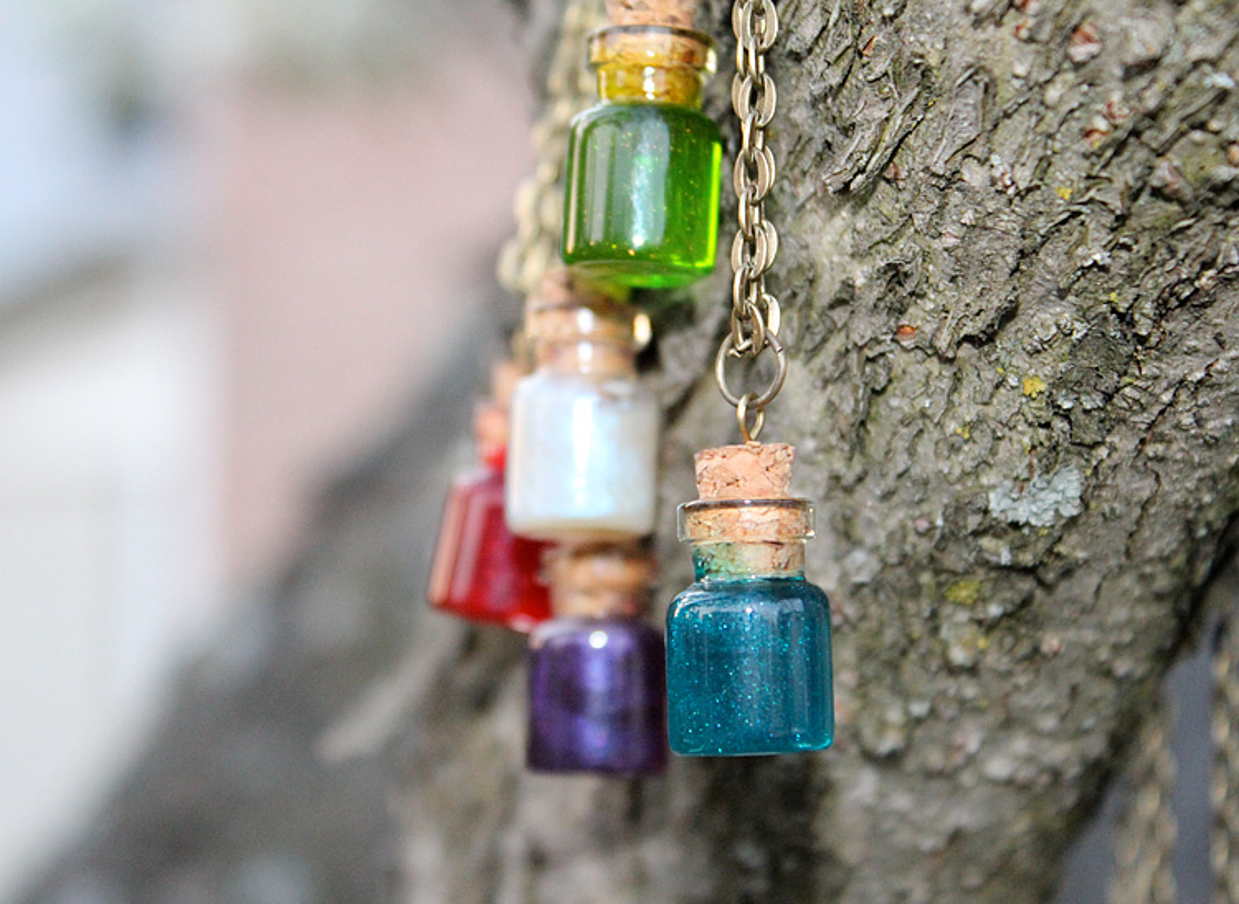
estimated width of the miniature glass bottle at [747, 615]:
0.5 inches.
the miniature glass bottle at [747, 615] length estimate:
1.0 inches.
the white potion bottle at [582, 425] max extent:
1.0 inches.
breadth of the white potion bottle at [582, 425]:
0.5 inches.
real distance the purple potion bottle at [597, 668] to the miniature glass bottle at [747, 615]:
1.0 inches.
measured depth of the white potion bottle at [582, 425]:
5.9 inches.
